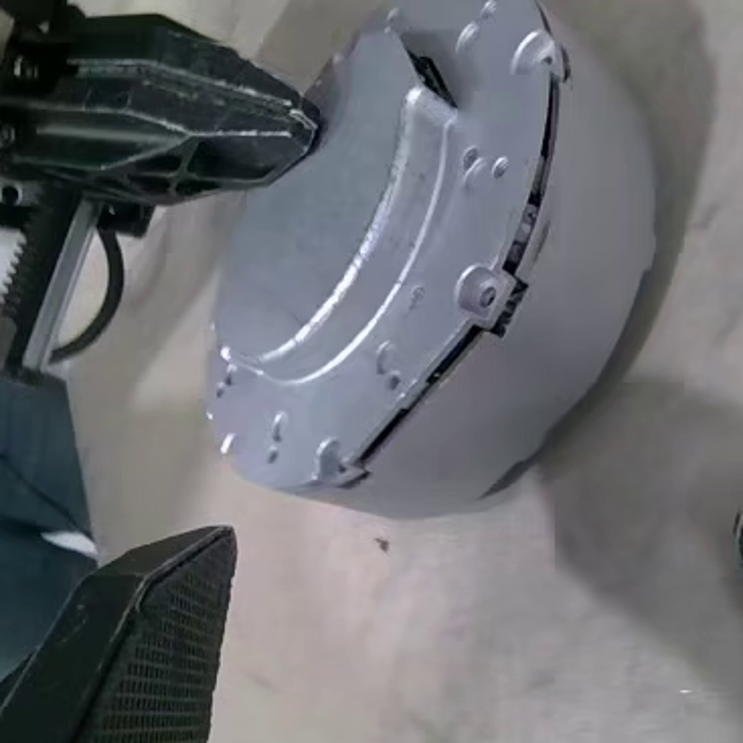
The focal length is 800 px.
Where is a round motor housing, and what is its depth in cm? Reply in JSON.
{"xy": [428, 292], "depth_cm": 11.0}
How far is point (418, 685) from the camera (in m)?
0.143
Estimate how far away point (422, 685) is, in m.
0.143
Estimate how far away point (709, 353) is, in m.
0.109
